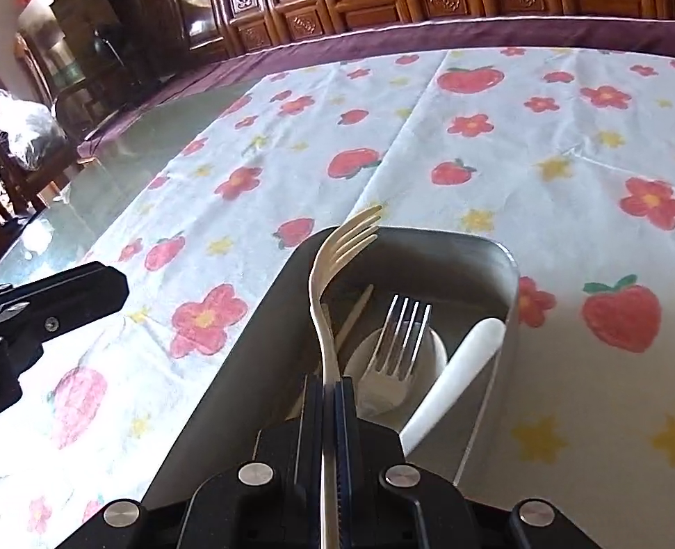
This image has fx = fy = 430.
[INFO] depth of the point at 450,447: 19 cm
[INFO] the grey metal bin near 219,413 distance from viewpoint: 19 cm
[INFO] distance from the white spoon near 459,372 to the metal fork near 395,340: 5 cm
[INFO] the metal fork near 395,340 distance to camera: 21 cm
